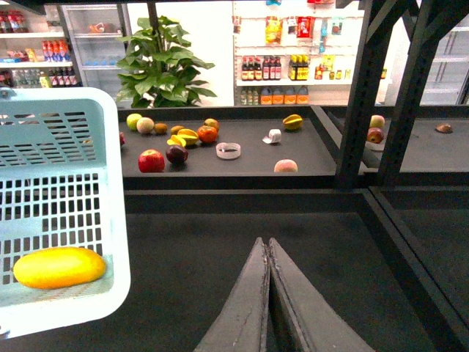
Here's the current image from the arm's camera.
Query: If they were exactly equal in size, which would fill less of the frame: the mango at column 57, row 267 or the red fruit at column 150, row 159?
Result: the red fruit
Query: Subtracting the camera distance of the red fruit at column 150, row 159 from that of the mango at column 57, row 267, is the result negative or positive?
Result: negative
